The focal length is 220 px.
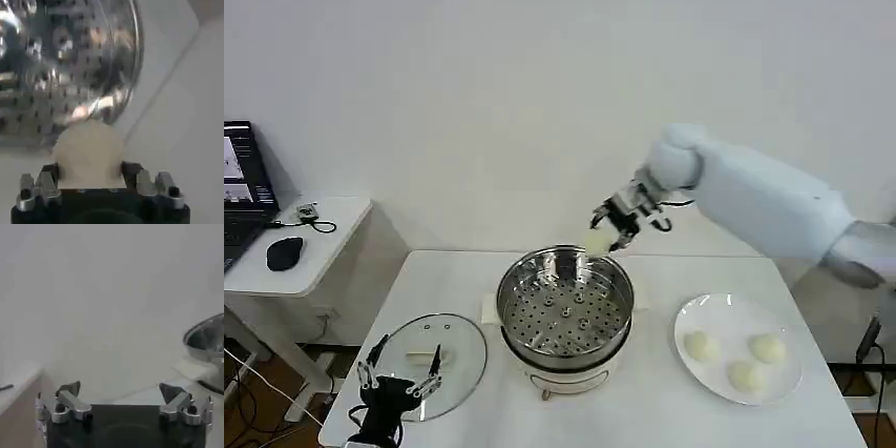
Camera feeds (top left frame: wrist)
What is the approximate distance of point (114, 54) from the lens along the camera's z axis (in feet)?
1.185

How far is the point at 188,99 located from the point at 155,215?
0.486 meters

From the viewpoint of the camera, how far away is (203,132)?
20.56 inches

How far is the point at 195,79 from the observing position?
0.610m

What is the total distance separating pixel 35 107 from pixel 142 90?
14.66 inches

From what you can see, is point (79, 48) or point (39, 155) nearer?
point (79, 48)

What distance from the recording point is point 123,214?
0.111 metres

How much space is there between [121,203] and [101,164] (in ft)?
0.229

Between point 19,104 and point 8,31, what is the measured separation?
101 millimetres

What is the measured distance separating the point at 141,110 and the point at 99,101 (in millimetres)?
301

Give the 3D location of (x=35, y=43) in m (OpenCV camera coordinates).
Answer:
(-0.111, -0.099, 0.309)

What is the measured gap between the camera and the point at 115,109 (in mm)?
309

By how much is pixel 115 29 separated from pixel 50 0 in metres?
0.108

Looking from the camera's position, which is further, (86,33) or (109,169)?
(86,33)

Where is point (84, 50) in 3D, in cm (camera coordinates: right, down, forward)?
(-4.4, -9.7, 35.4)

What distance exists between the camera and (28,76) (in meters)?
0.307

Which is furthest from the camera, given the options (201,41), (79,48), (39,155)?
(201,41)

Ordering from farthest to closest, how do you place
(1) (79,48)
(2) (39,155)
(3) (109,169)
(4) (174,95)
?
(4) (174,95)
(2) (39,155)
(1) (79,48)
(3) (109,169)

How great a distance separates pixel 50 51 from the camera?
1.059 feet

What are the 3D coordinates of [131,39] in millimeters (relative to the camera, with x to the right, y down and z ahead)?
(28, -108, 340)

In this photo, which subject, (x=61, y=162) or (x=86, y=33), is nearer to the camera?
(x=61, y=162)

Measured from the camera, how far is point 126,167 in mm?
198

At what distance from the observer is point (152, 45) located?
25.68 inches
